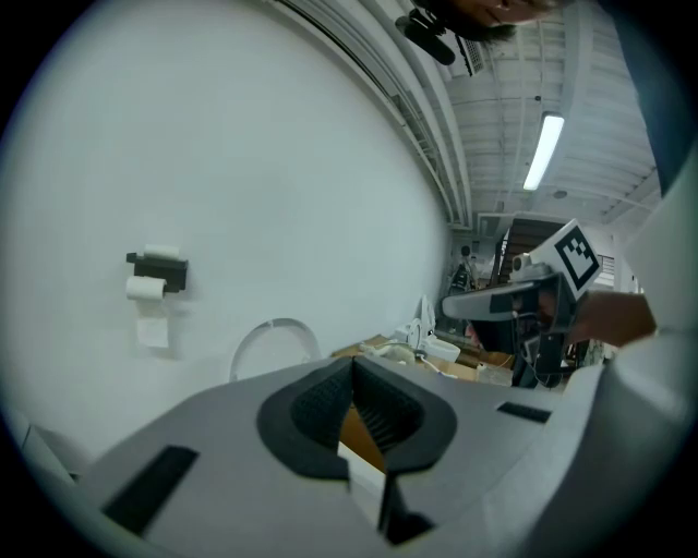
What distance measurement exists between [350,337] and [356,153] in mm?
1165

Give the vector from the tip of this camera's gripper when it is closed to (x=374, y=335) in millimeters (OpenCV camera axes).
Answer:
(202, 411, 1166)

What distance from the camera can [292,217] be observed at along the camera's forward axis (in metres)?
0.64

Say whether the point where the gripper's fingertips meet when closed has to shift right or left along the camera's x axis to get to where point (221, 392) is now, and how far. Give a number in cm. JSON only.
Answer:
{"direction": "left", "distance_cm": 6.6}

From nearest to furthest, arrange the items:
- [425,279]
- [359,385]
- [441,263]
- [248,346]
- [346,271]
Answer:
[359,385], [248,346], [346,271], [425,279], [441,263]

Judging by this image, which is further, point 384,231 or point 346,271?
point 384,231

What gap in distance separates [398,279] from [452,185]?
1586mm

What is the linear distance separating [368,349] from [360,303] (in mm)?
298

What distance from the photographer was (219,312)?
0.47 metres

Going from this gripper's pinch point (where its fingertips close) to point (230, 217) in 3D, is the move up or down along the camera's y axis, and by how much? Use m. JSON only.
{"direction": "up", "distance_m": 0.255}

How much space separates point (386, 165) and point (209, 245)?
127.2 cm

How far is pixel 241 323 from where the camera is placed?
535 mm

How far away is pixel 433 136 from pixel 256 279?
1808 millimetres

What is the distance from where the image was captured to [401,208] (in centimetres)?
137.2

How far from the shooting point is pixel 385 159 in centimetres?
109.9

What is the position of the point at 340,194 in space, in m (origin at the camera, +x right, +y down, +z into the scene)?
(-0.041, -0.443, 0.820)

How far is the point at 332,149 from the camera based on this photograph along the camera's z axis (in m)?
0.72

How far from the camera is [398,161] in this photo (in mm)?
1255

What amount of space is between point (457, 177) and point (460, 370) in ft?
7.18

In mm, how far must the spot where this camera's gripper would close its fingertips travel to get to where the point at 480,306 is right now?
136

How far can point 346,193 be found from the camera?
2.780ft

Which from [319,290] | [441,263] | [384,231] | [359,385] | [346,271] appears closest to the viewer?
[359,385]

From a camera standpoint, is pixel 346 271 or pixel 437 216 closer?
pixel 346 271

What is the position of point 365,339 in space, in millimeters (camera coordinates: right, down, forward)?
(130, 466, 1188)

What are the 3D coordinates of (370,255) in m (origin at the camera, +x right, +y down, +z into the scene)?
(0.145, -0.148, 1.090)

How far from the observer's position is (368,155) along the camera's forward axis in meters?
0.94
